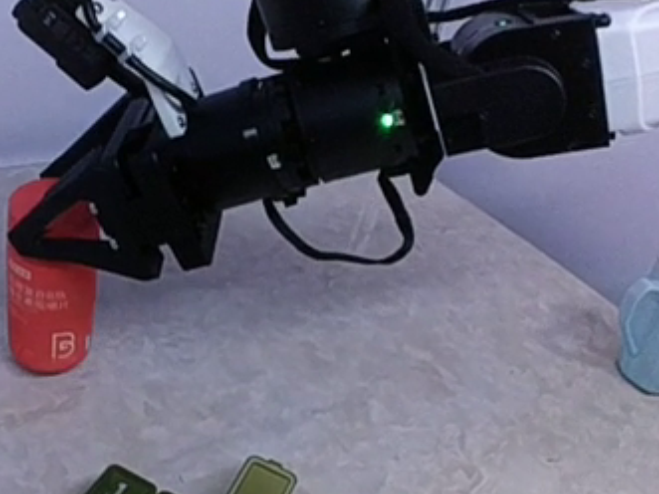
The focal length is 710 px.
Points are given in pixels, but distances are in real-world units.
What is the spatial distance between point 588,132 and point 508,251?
487 mm

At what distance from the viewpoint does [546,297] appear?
697mm

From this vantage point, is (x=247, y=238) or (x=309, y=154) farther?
(x=247, y=238)

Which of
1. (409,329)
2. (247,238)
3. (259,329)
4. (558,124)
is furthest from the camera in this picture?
(247,238)

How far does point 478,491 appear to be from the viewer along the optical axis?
423 millimetres

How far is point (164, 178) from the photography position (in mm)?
308

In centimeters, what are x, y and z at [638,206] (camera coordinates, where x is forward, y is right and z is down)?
(78.6, 36.7, -5.5)

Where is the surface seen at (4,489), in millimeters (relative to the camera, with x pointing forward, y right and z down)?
(321, -167, 123)

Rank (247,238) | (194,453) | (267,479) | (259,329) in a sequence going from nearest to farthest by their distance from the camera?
1. (267,479)
2. (194,453)
3. (259,329)
4. (247,238)

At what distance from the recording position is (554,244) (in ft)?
2.873

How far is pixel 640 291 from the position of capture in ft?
1.811

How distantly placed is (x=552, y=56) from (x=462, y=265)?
0.433 m

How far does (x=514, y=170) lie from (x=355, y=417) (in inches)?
21.74

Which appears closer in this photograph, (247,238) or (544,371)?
(544,371)

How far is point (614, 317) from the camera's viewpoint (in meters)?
0.706

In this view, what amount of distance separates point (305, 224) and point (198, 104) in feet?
1.200

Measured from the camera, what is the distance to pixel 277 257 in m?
0.613

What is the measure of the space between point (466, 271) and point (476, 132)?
413 mm

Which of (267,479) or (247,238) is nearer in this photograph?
(267,479)

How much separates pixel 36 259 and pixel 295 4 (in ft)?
0.625

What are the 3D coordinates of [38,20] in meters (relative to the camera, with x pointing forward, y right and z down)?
(0.287, -0.127, -0.105)

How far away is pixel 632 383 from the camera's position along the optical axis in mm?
597

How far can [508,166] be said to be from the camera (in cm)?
91.5
